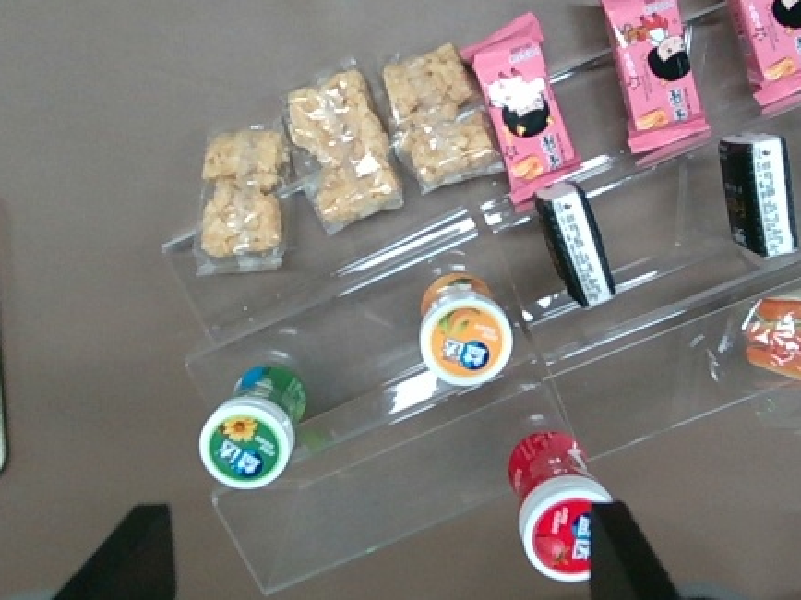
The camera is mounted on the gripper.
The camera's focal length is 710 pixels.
Which way is the lid at pixel (246, 440) from the fingertips, left or right, and how far, in inches?

left by 4.1 inches

what depth is the lid at pixel (246, 440) at
Report lengths in inches.

17.1 inches

